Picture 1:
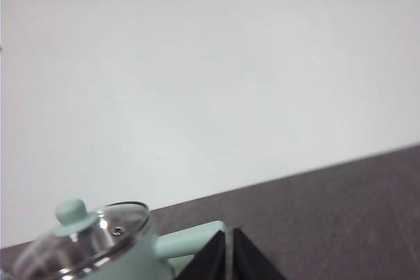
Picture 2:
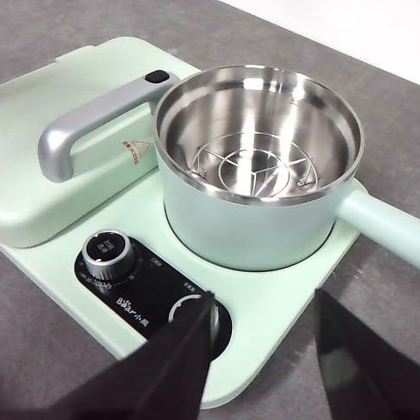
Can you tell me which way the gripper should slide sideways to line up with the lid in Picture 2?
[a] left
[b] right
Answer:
a
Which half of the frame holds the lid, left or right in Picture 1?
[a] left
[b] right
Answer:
a
